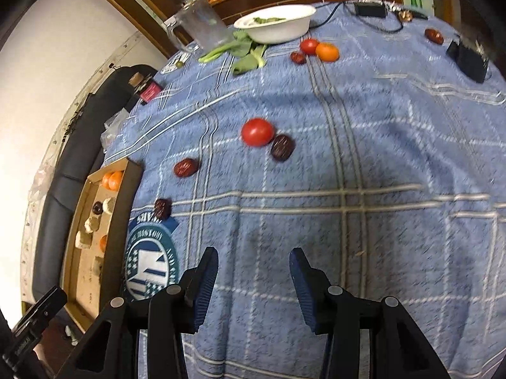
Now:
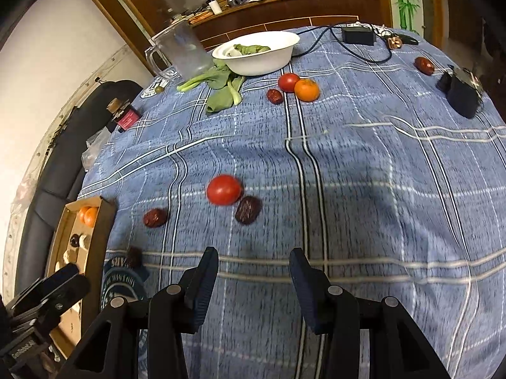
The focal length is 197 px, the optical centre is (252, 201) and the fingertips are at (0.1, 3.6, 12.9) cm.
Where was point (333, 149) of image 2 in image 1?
[357, 92]
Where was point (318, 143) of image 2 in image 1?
[343, 87]
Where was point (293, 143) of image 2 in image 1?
[320, 88]
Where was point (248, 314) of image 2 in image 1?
[285, 249]
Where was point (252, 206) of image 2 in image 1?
[287, 143]
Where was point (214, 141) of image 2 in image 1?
[245, 92]
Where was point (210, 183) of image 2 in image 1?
[244, 126]
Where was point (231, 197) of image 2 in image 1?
[265, 136]
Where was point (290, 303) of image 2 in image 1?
[330, 235]
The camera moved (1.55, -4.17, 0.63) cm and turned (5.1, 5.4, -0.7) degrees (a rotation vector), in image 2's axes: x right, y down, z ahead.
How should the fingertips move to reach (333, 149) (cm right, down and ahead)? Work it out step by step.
In image 1: (357, 92)
Lens distortion: too large to triangulate
Estimated depth ≈ 15.0 cm
Right of the camera ≈ 6.7 cm
Down from the camera ≈ -4.3 cm
From the fingertips = (right, down, depth) - fingertips = (6.7, -4.3, 15.0) - (0.1, 3.6, 12.9) = (6.6, -7.9, 2.1) cm
Between the fingers? no
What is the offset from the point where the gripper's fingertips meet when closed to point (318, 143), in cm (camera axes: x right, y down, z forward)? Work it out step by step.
In image 1: (343, 87)
Lens distortion: too large to triangulate
Estimated depth ≈ 15.4 cm
Right of the camera ≈ 5.5 cm
Down from the camera ≈ -4.9 cm
From the fingertips = (right, down, depth) - fingertips = (5.5, -4.9, 15.4) - (0.1, 3.6, 12.9) = (5.4, -8.5, 2.5) cm
Between the fingers? no
